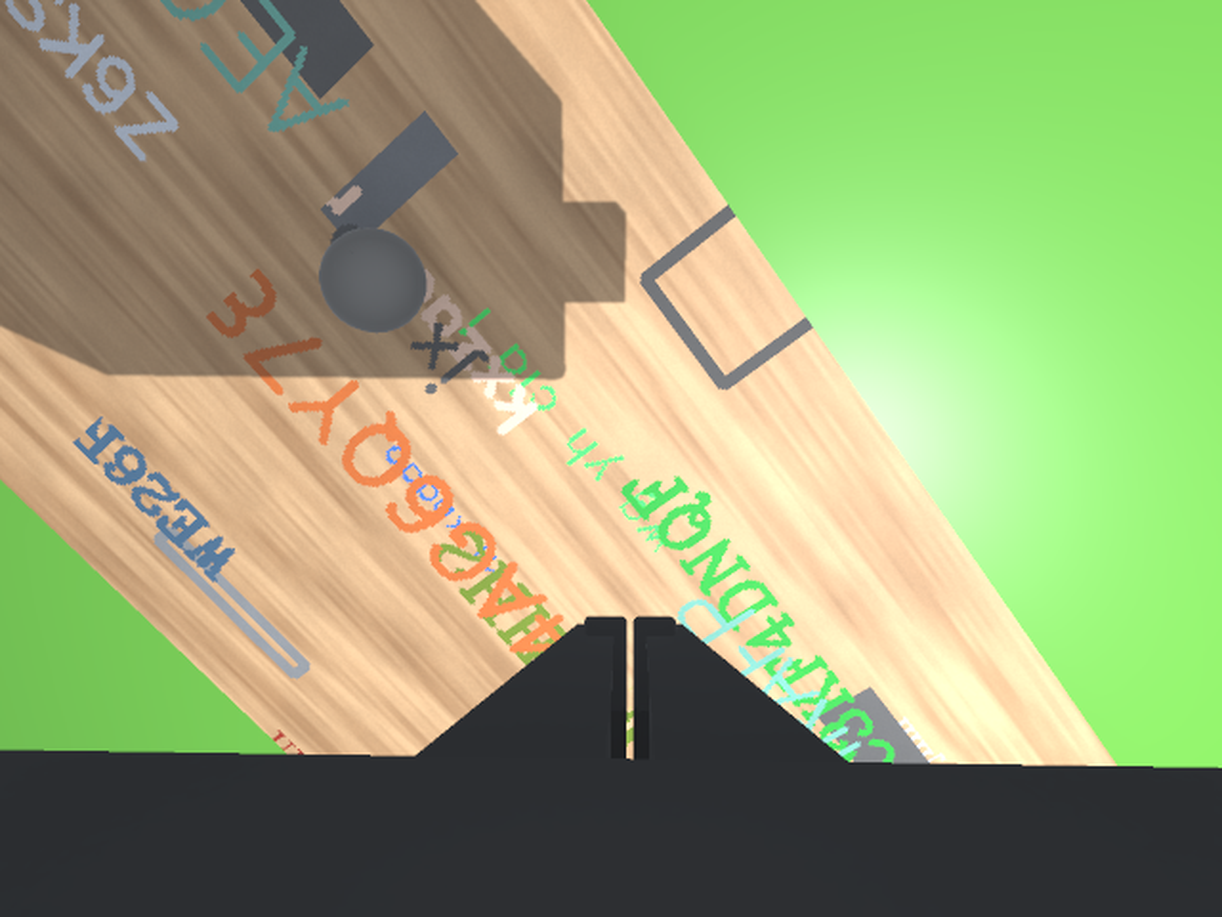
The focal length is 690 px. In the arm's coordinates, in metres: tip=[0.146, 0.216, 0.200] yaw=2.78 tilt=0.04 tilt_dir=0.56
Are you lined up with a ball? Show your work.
Ball: at (373, 279)
Spot straight below the gripper: (638, 454)
Error right in the picture: about -0.066 m
Error up in the picture: about 0.053 m
Picture right, in the arm's axes = (cos(yaw), sin(yaw)) = (cos(2.78), sin(2.78)) = (-0.935, 0.354)
Picture up, in the arm's axes = (-sin(yaw), cos(yaw)) = (-0.354, -0.935)
Move = error right * picture right + error up * picture up = -0.066 * (-0.935, 0.354) + 0.053 * (-0.354, -0.935) = (0.043, -0.073) m
Target = tip + move = (0.146, 0.216) + (0.043, -0.073) = (0.189, 0.143) m
Length of the move = sqrt(0.043^2 + (-0.073)^2) = 0.085 m
Lined up (within 0.02 m)? 0.085 >= 0.02, so no
